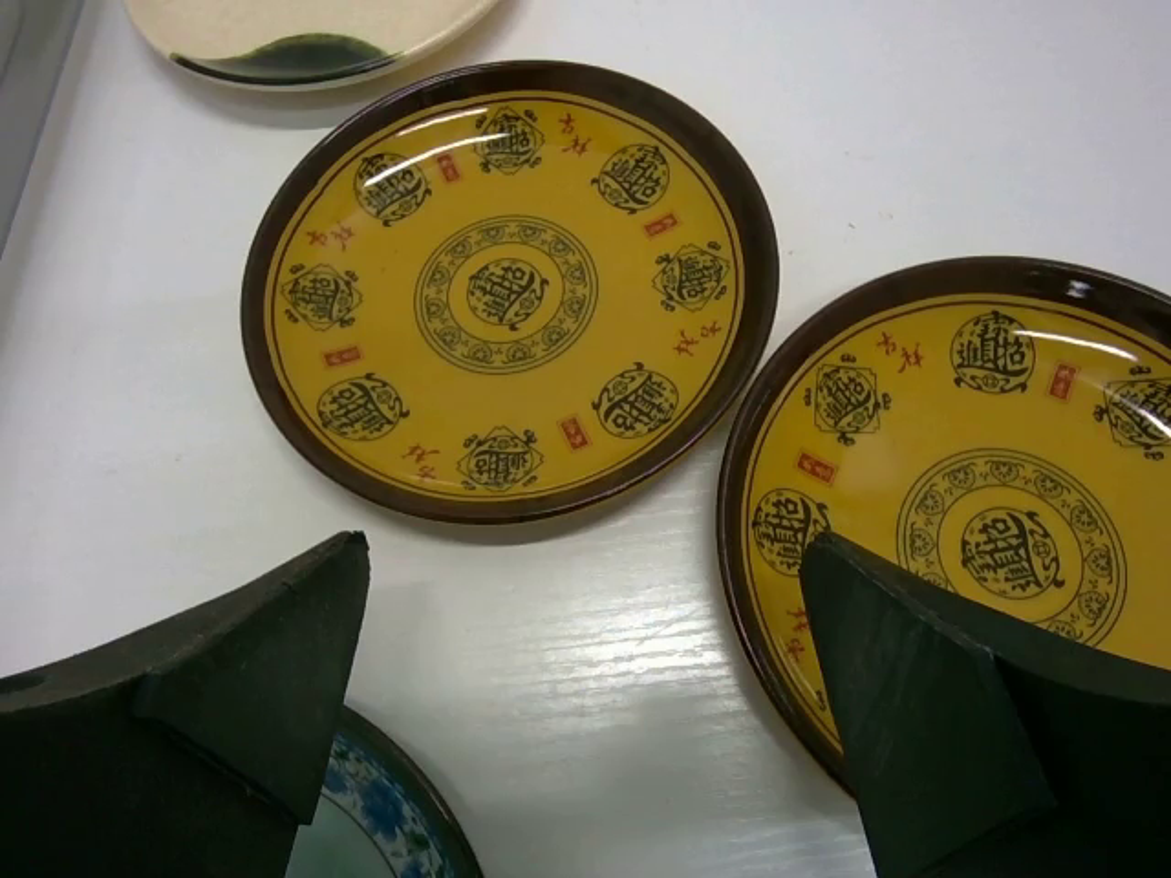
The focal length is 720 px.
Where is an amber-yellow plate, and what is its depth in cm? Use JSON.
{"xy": [509, 284], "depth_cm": 21.4}
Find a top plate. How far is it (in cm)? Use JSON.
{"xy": [258, 44], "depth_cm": 26.0}
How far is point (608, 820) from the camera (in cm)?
16.3
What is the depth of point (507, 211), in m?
0.223
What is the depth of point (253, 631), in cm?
9.9
